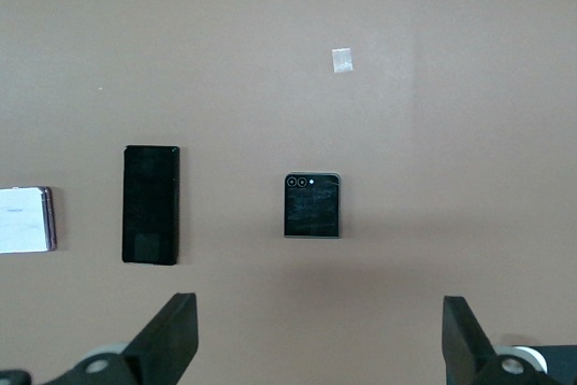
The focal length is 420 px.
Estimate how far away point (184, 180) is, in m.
0.552
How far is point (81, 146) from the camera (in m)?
0.555
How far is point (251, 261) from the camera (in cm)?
55.4
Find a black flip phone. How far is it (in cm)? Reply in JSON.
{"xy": [152, 167], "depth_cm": 54.7}
